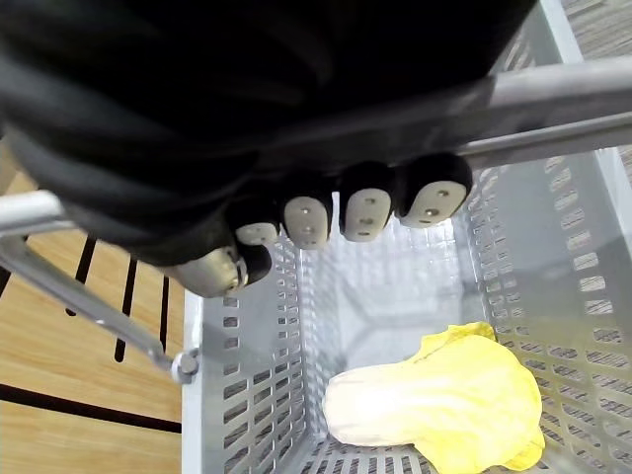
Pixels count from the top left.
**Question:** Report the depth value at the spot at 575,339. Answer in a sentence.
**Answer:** It's about 18.0 centimeters away.

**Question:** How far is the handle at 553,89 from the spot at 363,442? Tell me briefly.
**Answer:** 30.0 centimeters

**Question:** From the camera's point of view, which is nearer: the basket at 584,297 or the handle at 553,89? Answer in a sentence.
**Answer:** That would be the handle.

